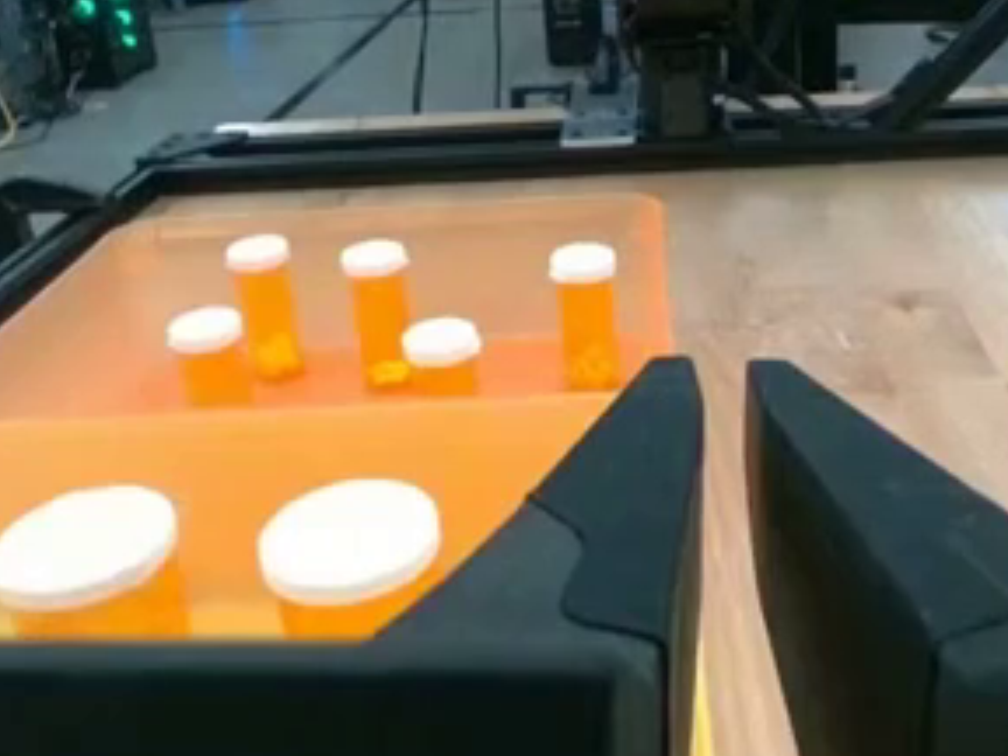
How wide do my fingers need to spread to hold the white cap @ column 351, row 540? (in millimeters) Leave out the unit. 44
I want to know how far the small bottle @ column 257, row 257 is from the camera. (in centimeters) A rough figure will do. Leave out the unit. 49
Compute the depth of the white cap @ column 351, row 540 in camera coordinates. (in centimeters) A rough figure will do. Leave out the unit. 28
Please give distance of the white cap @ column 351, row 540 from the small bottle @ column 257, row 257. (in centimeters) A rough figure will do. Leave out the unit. 24
